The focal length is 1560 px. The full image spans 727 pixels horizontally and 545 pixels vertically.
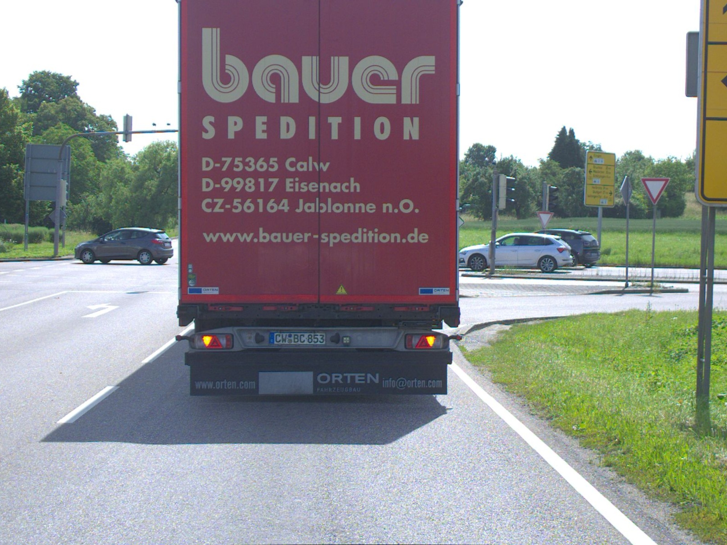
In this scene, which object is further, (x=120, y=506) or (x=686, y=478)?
(x=686, y=478)

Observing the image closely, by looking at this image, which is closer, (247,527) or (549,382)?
(247,527)

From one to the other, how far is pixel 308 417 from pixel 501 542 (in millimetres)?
5401

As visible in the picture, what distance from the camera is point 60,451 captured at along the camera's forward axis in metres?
11.1

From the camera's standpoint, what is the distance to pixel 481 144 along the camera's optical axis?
45.5ft

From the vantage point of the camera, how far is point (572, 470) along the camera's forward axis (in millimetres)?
10417

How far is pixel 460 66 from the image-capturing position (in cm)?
1370

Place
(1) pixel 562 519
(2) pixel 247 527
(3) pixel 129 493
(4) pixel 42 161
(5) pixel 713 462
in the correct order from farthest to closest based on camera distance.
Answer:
(4) pixel 42 161, (5) pixel 713 462, (3) pixel 129 493, (1) pixel 562 519, (2) pixel 247 527

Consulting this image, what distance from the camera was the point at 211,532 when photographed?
316 inches

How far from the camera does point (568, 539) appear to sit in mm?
8031

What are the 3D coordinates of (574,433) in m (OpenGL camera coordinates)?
(1.68, -1.28, -12.41)

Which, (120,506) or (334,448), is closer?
(120,506)

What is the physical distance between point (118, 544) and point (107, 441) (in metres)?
3.92

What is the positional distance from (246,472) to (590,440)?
3071 mm

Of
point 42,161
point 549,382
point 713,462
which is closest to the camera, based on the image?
point 713,462

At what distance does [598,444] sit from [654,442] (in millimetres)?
524

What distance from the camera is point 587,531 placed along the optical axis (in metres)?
8.24

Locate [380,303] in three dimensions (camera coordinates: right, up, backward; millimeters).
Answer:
(148, -277, -13943)

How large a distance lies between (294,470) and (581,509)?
7.11 ft

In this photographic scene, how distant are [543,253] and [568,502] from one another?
4984 cm

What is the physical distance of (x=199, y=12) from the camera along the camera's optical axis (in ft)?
45.7

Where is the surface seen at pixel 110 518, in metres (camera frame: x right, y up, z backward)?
(-1.38, -1.34, -8.49)

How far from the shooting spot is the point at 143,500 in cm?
902
